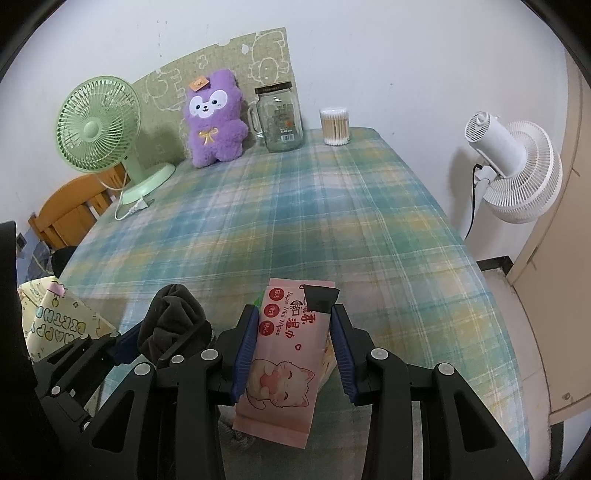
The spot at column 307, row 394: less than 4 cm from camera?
no
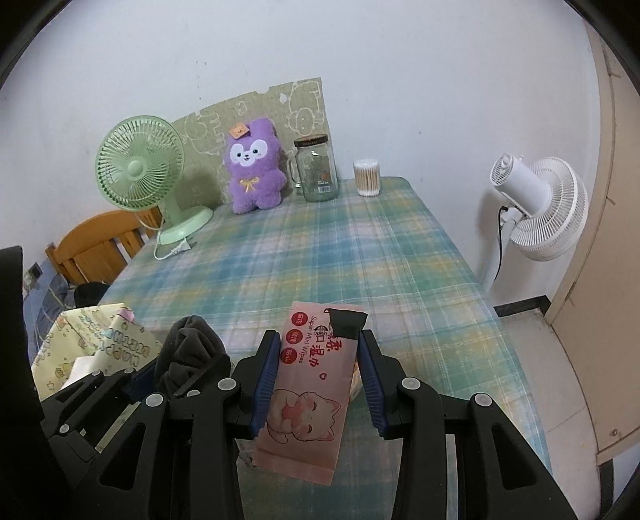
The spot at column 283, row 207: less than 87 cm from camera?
yes
